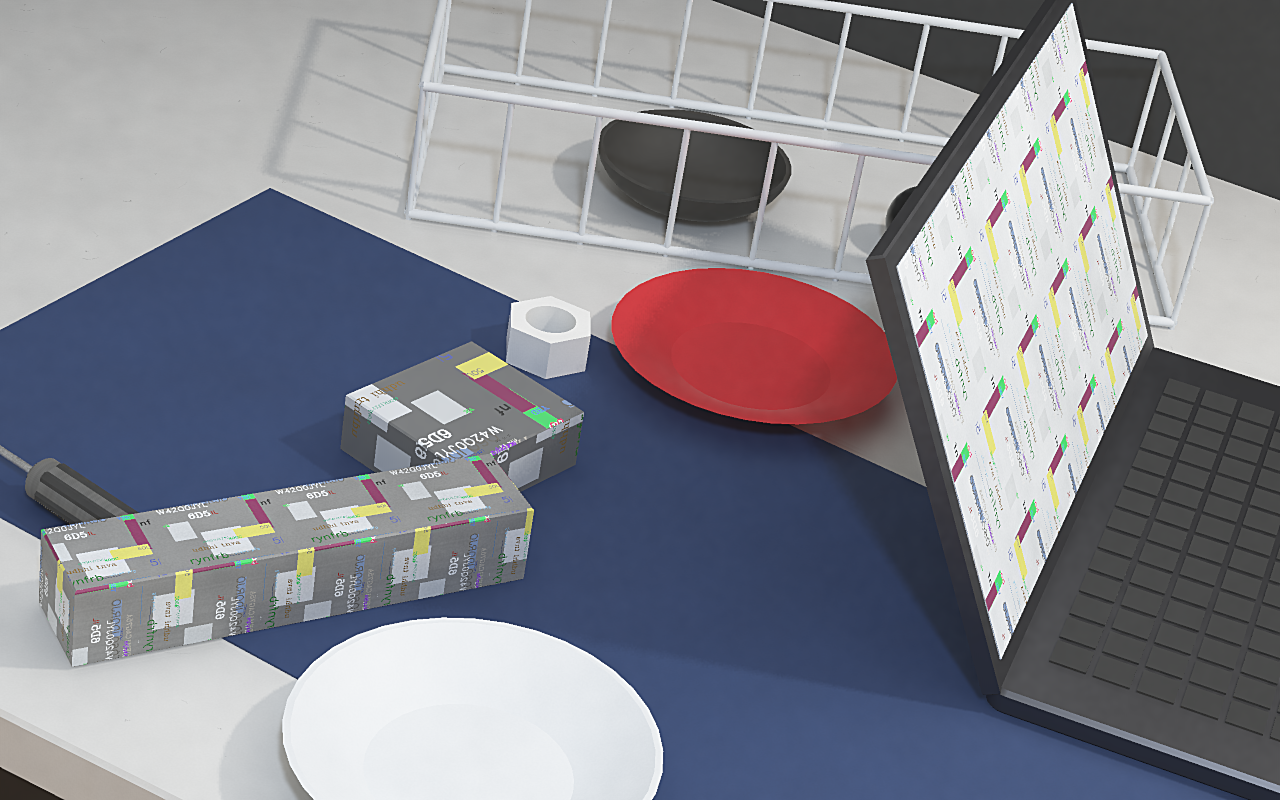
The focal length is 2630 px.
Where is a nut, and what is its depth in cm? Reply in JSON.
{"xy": [548, 337], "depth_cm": 125.0}
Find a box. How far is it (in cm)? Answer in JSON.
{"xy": [280, 557], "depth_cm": 104.8}
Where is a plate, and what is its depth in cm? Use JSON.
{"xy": [754, 346], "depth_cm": 130.3}
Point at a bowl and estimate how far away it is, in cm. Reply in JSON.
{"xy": [709, 167], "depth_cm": 145.8}
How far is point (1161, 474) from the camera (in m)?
1.242
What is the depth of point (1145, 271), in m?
1.442
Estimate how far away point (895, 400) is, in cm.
129.0
